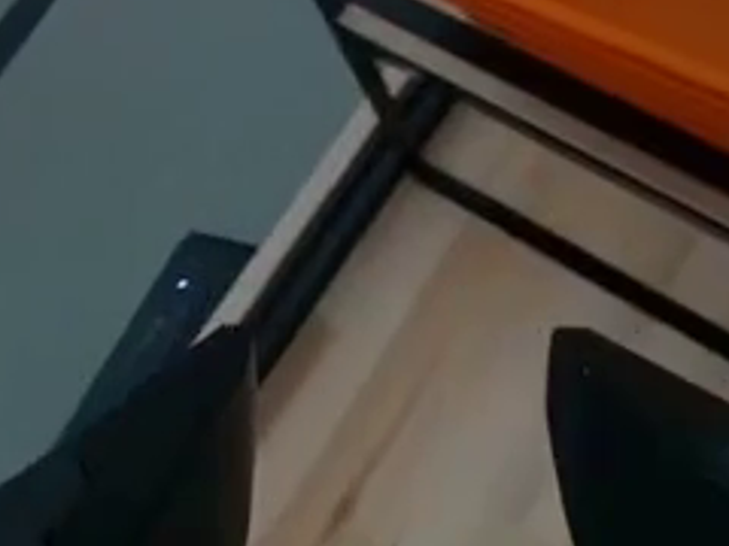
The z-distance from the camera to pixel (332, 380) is 46 centimetres.
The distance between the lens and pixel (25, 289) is 143 centimetres.
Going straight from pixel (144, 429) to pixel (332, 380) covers 38 centimetres.
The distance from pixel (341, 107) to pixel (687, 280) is 99 centimetres.
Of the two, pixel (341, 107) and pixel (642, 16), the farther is pixel (341, 107).
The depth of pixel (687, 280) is 43 centimetres.
